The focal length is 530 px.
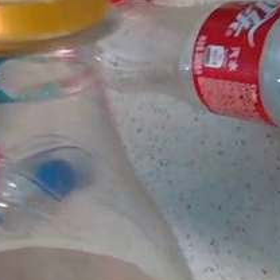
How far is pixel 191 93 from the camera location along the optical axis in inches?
11.17

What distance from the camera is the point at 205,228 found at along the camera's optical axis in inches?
12.78

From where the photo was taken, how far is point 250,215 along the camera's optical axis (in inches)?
11.93

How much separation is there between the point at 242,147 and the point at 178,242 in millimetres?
73

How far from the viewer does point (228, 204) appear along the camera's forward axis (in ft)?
1.036

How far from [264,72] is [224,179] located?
96mm

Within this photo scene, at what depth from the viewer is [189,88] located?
0.924 ft

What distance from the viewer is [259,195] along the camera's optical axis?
30.1 cm

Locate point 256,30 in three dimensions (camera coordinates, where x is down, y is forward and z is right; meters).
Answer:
(-0.050, 0.248, 0.053)

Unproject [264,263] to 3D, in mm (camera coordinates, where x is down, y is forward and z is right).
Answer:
(67, 290, 67)

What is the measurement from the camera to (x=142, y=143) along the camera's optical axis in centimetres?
38.4

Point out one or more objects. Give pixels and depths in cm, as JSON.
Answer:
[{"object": "red-capped bottle", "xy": [267, 73], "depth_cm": 24.3}]

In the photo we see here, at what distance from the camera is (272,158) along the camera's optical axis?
11.86 inches
